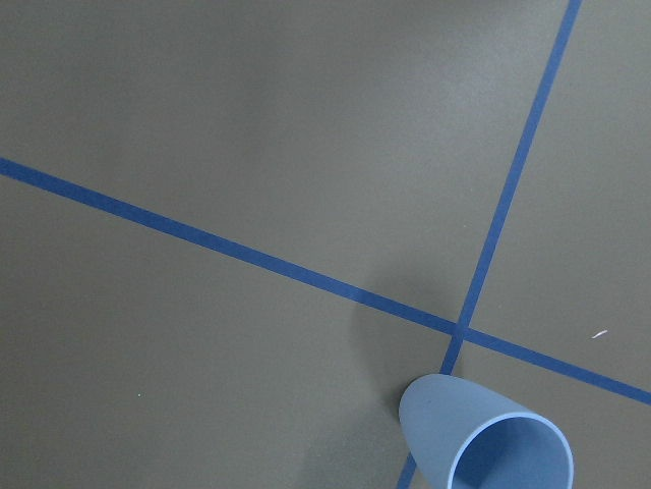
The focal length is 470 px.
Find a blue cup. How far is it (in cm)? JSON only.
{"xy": [519, 443], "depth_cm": 30.7}
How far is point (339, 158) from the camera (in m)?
0.338
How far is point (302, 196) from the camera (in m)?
0.334
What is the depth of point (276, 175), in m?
0.330
